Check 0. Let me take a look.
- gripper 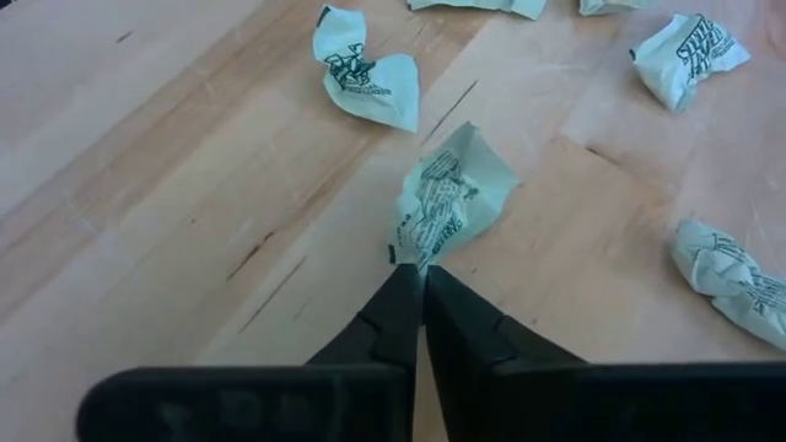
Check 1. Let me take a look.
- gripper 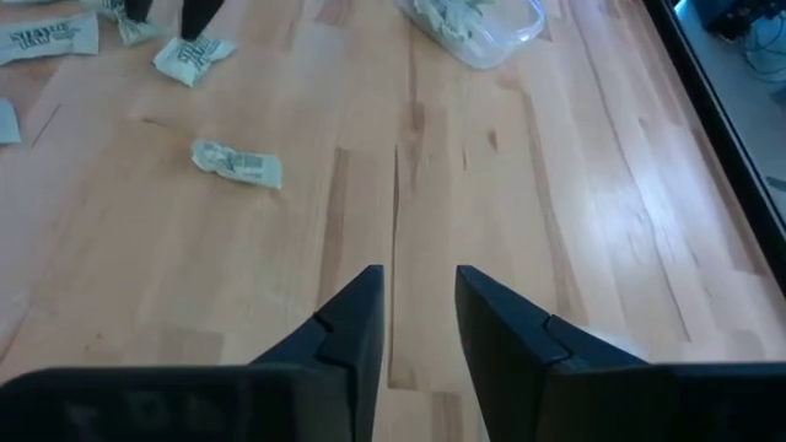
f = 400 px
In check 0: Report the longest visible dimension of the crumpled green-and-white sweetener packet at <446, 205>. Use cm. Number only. 4.4
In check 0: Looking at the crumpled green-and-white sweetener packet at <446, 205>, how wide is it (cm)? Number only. 2.7
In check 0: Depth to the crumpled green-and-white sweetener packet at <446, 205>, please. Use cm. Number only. 11.3
